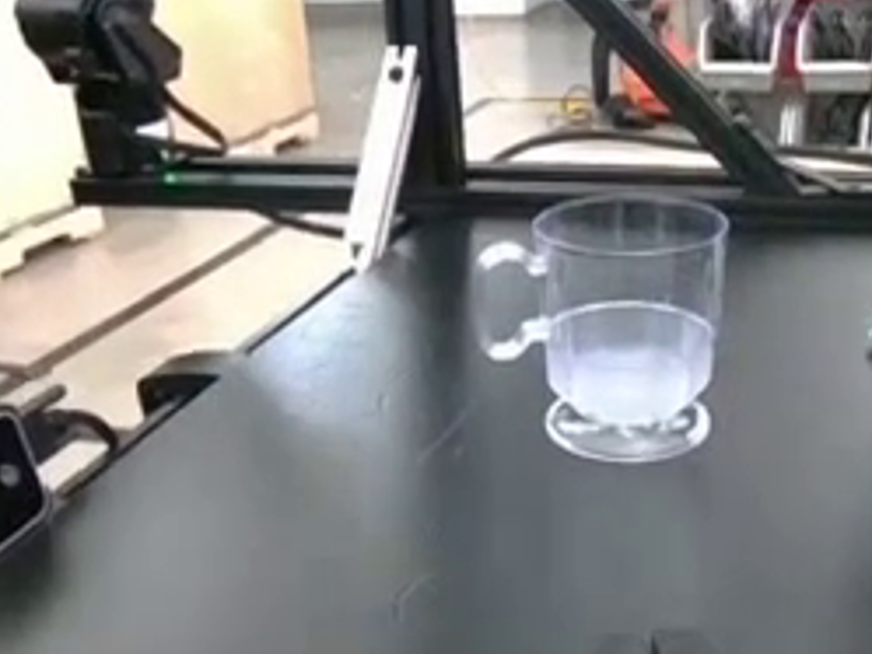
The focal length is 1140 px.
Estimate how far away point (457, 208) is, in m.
0.734
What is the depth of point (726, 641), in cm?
33.8
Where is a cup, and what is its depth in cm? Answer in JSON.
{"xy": [604, 292], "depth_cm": 41.0}
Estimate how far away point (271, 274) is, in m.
3.178
